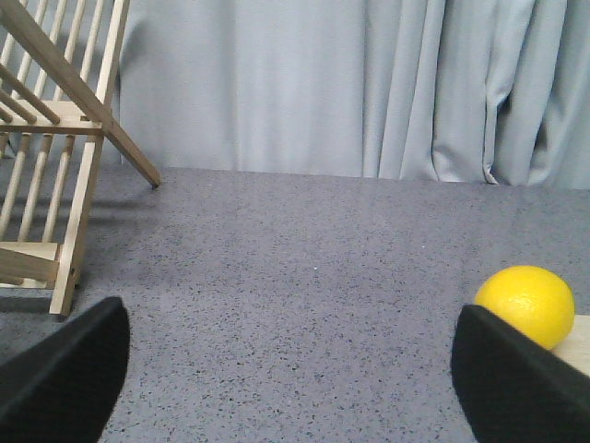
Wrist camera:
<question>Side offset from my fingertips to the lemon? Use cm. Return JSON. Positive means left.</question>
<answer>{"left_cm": -17.6}</answer>
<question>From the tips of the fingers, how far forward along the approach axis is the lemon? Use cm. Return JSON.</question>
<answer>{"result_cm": 19.3}</answer>
